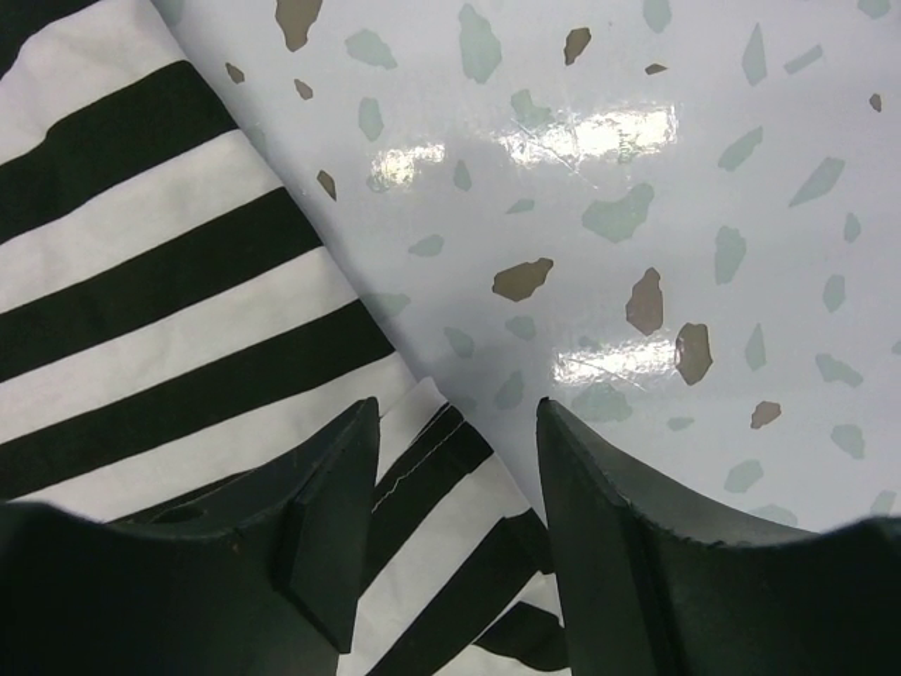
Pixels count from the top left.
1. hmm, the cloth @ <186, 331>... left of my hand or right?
left
